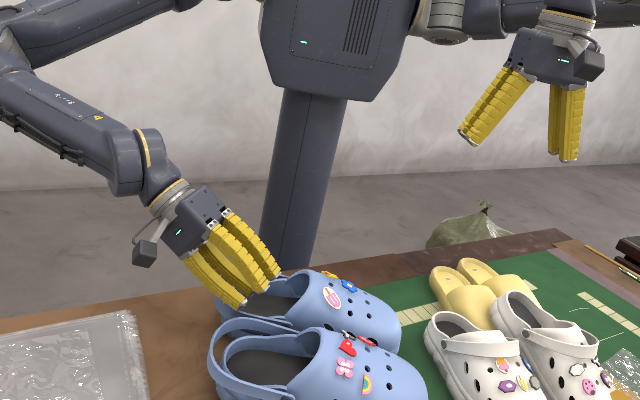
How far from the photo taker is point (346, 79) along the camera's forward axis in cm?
98.2

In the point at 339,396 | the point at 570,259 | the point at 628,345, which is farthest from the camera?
the point at 570,259

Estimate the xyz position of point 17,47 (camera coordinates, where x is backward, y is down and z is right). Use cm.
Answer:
(-74.4, -23.9, -47.5)

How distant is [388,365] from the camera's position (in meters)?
0.64

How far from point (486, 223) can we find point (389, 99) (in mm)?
1373

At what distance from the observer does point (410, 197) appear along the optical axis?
342.7 cm

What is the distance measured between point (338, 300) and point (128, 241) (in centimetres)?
176.5

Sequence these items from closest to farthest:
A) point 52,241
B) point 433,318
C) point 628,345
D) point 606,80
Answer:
point 433,318 → point 628,345 → point 52,241 → point 606,80

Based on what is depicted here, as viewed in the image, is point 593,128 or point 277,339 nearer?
point 277,339

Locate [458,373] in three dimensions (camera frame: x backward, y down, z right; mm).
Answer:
(-719, 263, 210)

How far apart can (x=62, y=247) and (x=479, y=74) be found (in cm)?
317.0

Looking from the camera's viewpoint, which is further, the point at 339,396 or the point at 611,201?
the point at 611,201

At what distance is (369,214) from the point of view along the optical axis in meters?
3.03

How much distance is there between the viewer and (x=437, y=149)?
3.93 meters

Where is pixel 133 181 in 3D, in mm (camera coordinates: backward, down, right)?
(-600, -23, -236)

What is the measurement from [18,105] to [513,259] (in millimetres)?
1089

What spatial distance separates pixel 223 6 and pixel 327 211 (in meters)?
1.30

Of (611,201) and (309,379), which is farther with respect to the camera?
(611,201)

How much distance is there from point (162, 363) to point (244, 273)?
19.7 centimetres

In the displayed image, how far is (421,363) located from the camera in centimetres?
78.4

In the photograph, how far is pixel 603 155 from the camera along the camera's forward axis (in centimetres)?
546.0

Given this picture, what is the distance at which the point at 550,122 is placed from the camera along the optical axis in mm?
659

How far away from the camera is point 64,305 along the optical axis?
1772 millimetres
